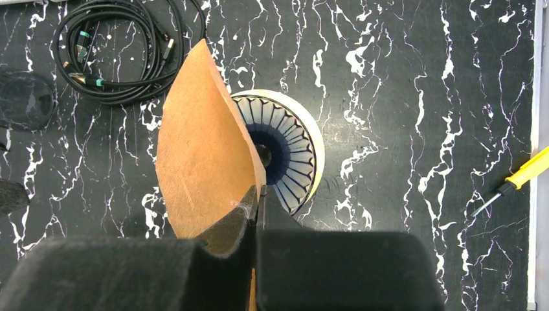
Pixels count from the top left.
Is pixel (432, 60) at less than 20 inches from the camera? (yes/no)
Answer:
Yes.
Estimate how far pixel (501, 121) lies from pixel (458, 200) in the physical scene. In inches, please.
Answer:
4.8
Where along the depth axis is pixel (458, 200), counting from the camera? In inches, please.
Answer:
15.0
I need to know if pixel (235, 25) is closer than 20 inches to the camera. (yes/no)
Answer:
Yes.
